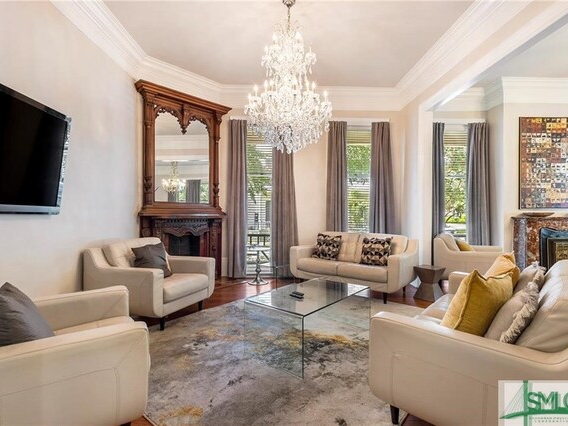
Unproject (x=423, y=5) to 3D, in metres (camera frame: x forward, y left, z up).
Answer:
(2.88, -1.33, 1.98)

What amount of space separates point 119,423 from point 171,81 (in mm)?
4260

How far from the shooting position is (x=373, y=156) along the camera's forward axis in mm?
5156

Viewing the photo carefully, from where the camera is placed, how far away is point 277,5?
2.92 meters

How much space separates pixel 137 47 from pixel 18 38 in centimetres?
167

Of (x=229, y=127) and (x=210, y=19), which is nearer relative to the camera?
(x=210, y=19)

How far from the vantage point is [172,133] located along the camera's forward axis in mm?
4520

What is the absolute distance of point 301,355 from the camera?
247cm

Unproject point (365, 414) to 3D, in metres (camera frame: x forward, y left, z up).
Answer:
(1.76, -0.48, -1.17)

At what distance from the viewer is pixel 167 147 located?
14.6 ft

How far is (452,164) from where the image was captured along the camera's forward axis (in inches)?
213

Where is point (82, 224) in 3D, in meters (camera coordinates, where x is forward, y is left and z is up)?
(3.04, 2.00, -0.11)

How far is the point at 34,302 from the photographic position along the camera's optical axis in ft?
6.50

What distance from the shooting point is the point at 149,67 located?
4.14 meters

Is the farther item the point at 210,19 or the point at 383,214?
the point at 383,214

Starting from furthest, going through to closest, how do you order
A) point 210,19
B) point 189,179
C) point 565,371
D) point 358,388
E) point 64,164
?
1. point 189,179
2. point 210,19
3. point 64,164
4. point 358,388
5. point 565,371

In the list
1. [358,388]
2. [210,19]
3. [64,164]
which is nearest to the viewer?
[358,388]

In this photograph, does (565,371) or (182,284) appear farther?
(182,284)

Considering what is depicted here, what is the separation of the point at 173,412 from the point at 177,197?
3.22m

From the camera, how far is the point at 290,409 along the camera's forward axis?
1.81 m

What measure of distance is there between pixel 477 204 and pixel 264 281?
381 centimetres

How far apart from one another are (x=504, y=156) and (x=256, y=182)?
4109mm

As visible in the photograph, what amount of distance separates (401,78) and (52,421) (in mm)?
5215
